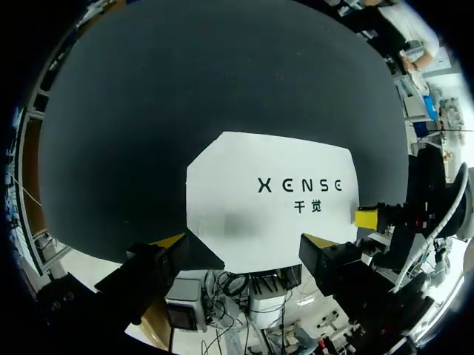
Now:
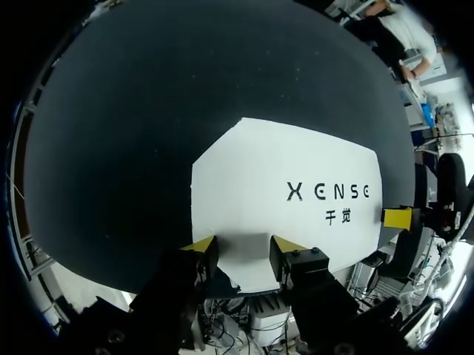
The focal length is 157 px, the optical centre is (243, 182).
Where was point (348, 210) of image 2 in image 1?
[318, 201]
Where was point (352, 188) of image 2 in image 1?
[322, 182]
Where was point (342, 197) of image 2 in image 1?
[311, 190]
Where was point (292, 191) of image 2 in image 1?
[262, 185]
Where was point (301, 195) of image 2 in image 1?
[270, 188]
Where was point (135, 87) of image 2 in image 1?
[139, 103]
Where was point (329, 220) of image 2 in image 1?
[298, 209]
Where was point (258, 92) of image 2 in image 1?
[241, 102]
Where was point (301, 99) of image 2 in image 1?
[281, 105]
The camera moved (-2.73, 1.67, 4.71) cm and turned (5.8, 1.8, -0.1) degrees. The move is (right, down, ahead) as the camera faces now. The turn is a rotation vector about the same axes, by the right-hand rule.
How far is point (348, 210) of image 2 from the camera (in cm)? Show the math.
Same point in image 1: (318, 201)
Lens distortion: too large to triangulate
Depth by eye ~ 15.7 cm
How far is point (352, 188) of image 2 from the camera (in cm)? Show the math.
Same point in image 1: (322, 182)
Lens distortion: too large to triangulate
Depth by eye ~ 16.2 cm
